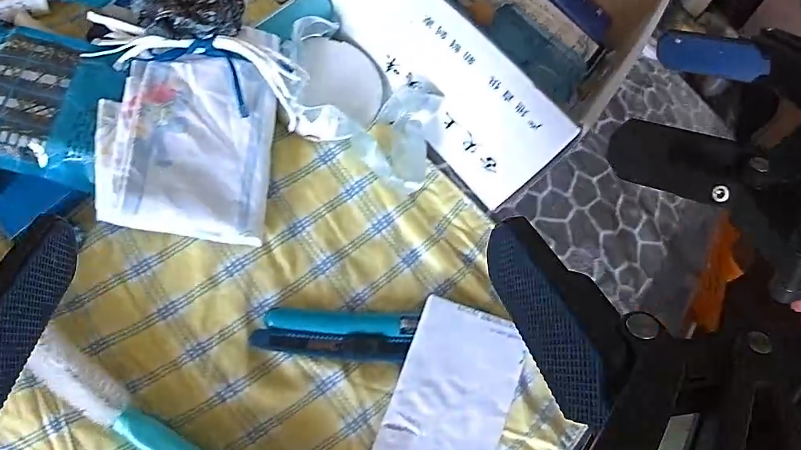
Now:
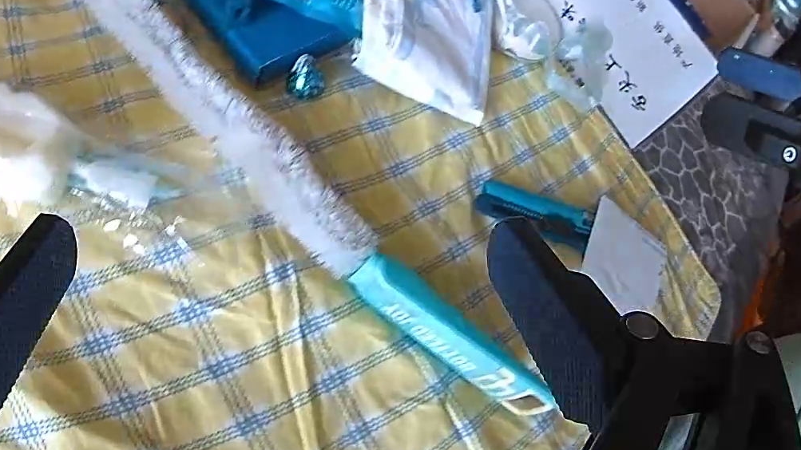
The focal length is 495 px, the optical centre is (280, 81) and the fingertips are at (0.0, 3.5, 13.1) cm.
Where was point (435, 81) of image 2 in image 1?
[181, 222]
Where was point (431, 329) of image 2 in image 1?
out of view
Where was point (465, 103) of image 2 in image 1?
[230, 232]
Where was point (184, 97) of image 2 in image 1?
out of view
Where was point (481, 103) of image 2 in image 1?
[253, 227]
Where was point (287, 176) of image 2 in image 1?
[35, 349]
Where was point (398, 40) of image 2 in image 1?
[121, 197]
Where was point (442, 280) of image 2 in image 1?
[206, 427]
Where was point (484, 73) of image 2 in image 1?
[257, 189]
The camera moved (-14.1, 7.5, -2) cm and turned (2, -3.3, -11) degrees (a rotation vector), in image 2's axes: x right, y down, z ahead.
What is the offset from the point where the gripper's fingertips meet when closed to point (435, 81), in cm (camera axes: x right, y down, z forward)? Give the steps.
Match in image 1: (181, 222)
Lens distortion: small
With the camera's turn undone = (181, 222) rotated by (-2, 3.3, 11) degrees = (183, 220)
Shift in x = 183 − 435 = -252 px
Pixels from centre = 183 − 280 = -97 px
Depth = (focal length × move right − pixels from centre × move ahead) ÷ shift = (495 × (-14.1) − (-97) × (-2)) ÷ (-252) = (-6979.5 − 194) ÷ (-252) = -7173.5 ÷ (-252) = 28.5 cm
Right of the camera ≈ 9.3 cm
Down from the camera ≈ 0.0 cm
Offset = (right, down, depth) − fingertips = (9.3, 0.0, 28.5) − (0.0, 3.5, 13.1) = (9.3, -3.5, 15.4) cm
Between the fingers? no
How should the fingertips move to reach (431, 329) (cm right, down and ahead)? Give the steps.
Match in image 1: out of view, so can't triangulate
Depth ≈ 19.9 cm
Right of the camera ≈ 7.0 cm
Down from the camera ≈ 11.4 cm
Offset = (right, down, depth) − fingertips = (7.0, 11.4, 19.9) − (0.0, 3.5, 13.1) = (7.0, 7.9, 6.8) cm
Between the fingers? no
